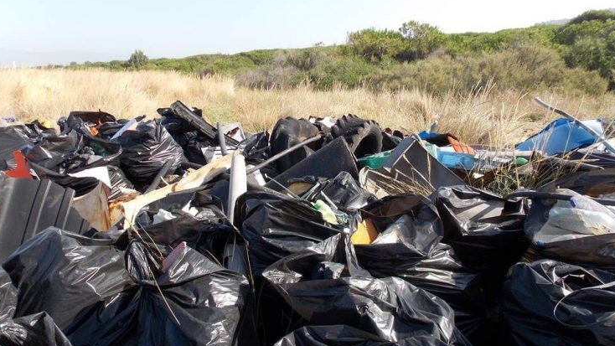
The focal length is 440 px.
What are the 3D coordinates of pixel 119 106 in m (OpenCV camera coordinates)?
(-3.26, -1.15, 7.70)

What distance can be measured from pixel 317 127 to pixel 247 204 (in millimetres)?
2306

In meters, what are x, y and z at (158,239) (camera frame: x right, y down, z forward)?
(-0.65, 0.29, 1.93)

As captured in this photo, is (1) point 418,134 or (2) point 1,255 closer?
(2) point 1,255

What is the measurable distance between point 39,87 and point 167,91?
2.68 meters

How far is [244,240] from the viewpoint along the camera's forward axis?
6.34ft

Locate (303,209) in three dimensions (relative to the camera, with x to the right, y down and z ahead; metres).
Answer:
(-0.02, 0.16, 1.89)

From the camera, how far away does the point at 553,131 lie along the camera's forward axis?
352 centimetres

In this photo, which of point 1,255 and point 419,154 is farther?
point 419,154

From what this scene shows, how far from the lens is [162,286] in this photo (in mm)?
1494

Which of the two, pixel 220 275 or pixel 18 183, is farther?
pixel 18 183

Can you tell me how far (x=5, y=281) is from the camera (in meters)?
1.51

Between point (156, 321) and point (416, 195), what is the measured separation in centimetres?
121

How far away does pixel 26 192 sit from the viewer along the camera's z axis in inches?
97.5

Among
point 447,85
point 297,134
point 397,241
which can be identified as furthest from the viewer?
point 447,85

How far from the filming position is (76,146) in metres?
3.73

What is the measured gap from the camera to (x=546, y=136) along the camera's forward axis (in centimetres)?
332

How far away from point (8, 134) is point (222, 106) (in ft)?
15.1

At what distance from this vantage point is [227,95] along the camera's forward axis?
10.5m

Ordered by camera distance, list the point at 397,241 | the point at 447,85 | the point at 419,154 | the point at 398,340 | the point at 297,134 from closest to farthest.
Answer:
the point at 398,340, the point at 397,241, the point at 419,154, the point at 297,134, the point at 447,85

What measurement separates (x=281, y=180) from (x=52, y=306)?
1649 mm

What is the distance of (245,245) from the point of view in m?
1.92

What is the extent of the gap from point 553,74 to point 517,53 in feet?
3.73
